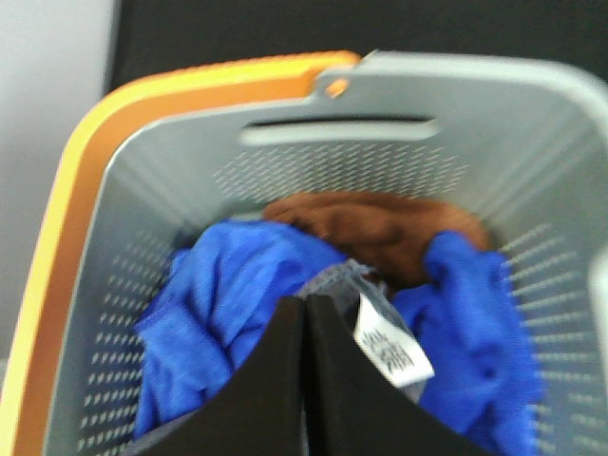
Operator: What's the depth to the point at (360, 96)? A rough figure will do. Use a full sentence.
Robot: The point at (360, 96) is at a depth of 0.24 metres.
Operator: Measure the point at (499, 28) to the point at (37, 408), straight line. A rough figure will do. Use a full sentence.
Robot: From the point at (499, 28) to the point at (37, 408) it is 0.46 metres.
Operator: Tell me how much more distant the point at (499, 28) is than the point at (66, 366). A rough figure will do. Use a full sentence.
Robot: The range offset of the point at (499, 28) beyond the point at (66, 366) is 0.21 metres.
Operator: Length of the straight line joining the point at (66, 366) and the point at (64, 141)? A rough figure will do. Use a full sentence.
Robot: The distance separating the point at (66, 366) and the point at (64, 141) is roughly 0.28 metres.
